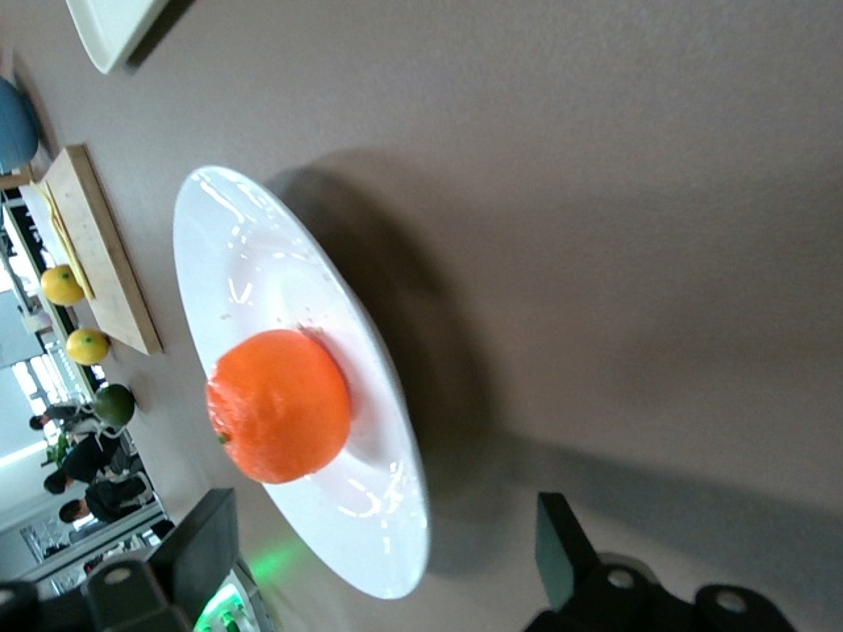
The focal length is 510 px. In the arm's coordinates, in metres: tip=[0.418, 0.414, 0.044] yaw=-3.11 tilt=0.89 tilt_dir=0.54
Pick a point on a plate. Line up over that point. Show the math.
Plate: at (253, 273)
Spot straight below the gripper: (489, 432)
Error right in the image: about -0.155 m
Error up in the image: about 0.020 m
Image right, in the arm's axes = (cos(yaw), sin(yaw)) = (cos(-3.11), sin(-3.11)) = (-1.000, -0.032)
Image up, in the arm's axes = (-sin(yaw), cos(yaw)) = (0.032, -1.000)
Move = error right * image right + error up * image up = -0.155 * (-1.000, -0.032) + 0.020 * (0.032, -1.000) = (0.156, -0.015) m
New position = tip + move = (0.418, 0.414) + (0.156, -0.015) = (0.574, 0.399) m
Length of the move = sqrt(0.156^2 + (-0.015)^2) = 0.157 m
Lined up to begin with (within 0.02 m)? 0.157 >= 0.02, so no
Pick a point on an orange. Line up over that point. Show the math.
Orange: at (277, 391)
Spot straight below the gripper: (489, 432)
Error right in the image: about -0.088 m
Error up in the image: about -0.007 m, after correcting for the viewing angle (in raw pixels, the point is above the landing spot)
Image right, in the arm's axes = (cos(yaw), sin(yaw)) = (cos(-3.11), sin(-3.11)) = (-1.000, -0.032)
Image up, in the arm's axes = (-sin(yaw), cos(yaw)) = (0.032, -1.000)
Move = error right * image right + error up * image up = -0.088 * (-1.000, -0.032) + (-0.007) * (0.032, -1.000) = (0.088, 0.010) m
New position = tip + move = (0.418, 0.414) + (0.088, 0.010) = (0.506, 0.424) m
Length of the move = sqrt(0.088^2 + 0.010^2) = 0.089 m
Lined up to begin with (within 0.02 m)? 0.089 >= 0.02, so no
